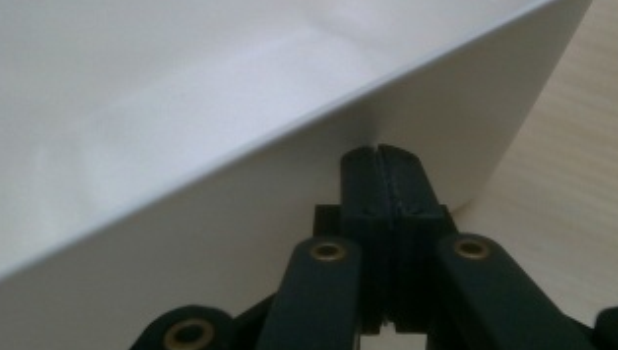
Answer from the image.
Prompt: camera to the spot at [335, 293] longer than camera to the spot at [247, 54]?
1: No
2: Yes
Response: 1

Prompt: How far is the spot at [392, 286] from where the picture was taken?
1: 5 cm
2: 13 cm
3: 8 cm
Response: 3

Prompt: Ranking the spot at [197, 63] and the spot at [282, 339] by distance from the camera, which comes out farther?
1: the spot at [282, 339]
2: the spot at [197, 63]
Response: 2

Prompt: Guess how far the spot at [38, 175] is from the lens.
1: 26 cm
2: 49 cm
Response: 1

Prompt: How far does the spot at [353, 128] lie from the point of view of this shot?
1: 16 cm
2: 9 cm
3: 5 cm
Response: 2

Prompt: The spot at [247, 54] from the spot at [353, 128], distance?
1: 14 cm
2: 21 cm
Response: 2

